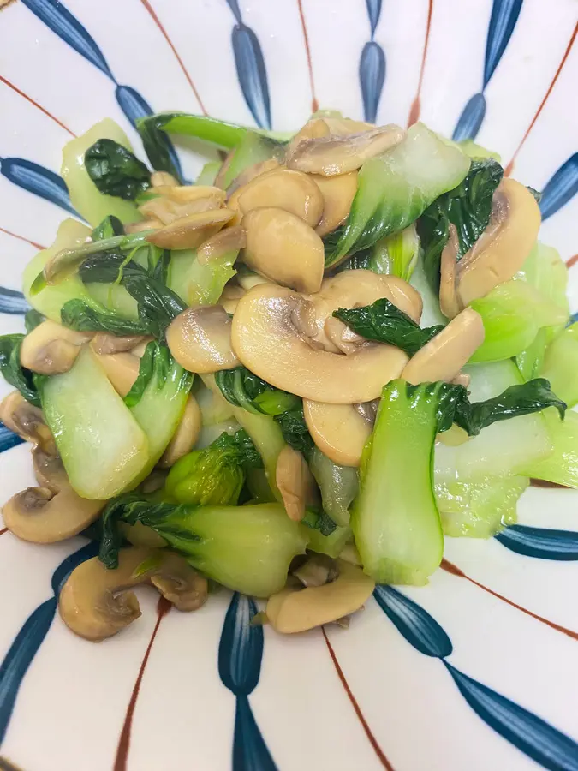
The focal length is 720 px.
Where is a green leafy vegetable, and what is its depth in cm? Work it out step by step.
Pixel: (215, 539)
Endpoints: (104, 518), (302, 552)
Size in pixels = sqrt((302 - 104)^2 + (552 - 518)^2) = 201 px
Actual size ≈ 5.9 cm
Depth = focal length * actual size / size in pixels = 720 * 5.9 / 201 = 21.1 cm
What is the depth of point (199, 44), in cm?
27.6
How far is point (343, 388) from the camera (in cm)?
20.1
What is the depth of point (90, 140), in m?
0.271
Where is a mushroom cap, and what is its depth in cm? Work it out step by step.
Pixel: (296, 355)
Endpoints: (233, 317), (382, 387)
Size in pixels = sqrt((382 - 233)^2 + (387 - 317)^2) = 165 px
Actual size ≈ 4.6 cm
Depth = focal length * actual size / size in pixels = 720 * 4.6 / 165 = 20.1 cm
